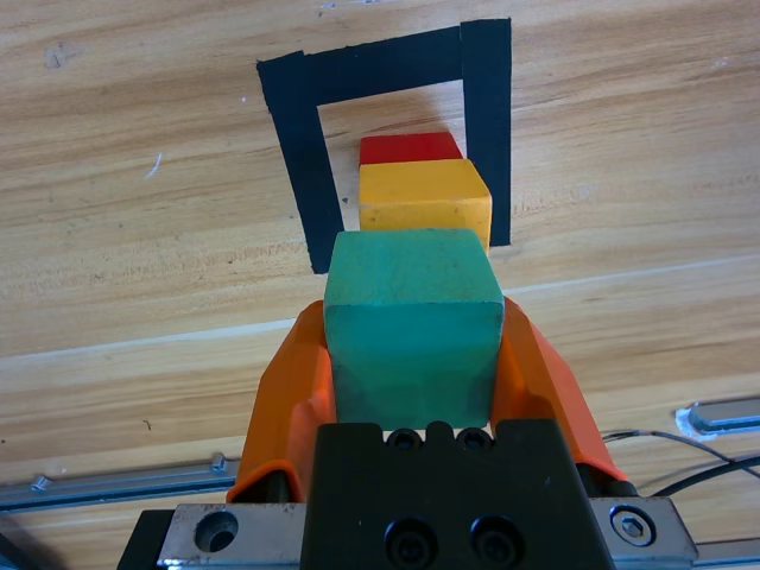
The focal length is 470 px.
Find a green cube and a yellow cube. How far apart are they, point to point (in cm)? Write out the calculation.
Green cube: at (412, 296), depth: about 11.0 cm
Yellow cube: at (425, 192), depth: about 14.5 cm
Difference in the image plane: about 3.2 cm
Depth difference = 14.5 - 11.0 = 3.5 cm
Total distance = sqrt(difference in the image plane^2 + depth difference^2) = sqrt(3.2^2 + 3.5^2) = 4.7 cm
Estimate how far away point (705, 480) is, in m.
0.359
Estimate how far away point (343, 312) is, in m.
0.109
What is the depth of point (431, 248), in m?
0.124
